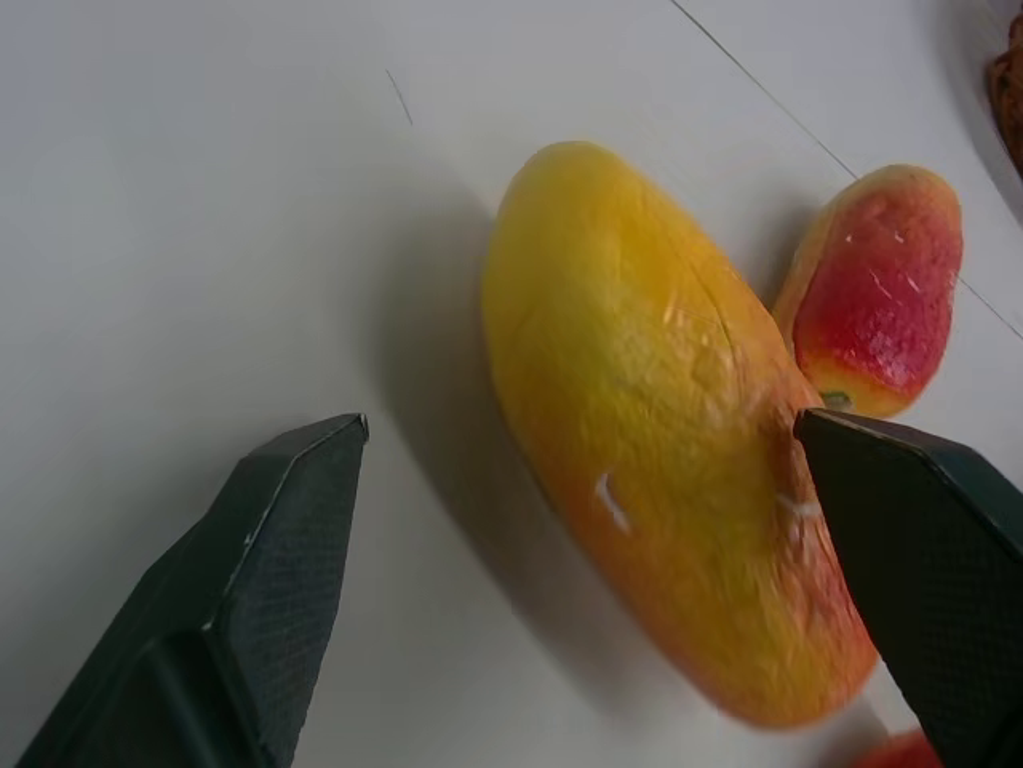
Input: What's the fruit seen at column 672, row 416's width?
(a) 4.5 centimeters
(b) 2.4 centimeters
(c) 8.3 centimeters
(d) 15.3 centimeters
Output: a
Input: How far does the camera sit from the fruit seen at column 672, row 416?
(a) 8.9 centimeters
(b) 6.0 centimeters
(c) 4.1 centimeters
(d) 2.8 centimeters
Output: a
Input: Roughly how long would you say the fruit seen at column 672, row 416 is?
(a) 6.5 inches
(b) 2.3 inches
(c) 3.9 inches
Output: c
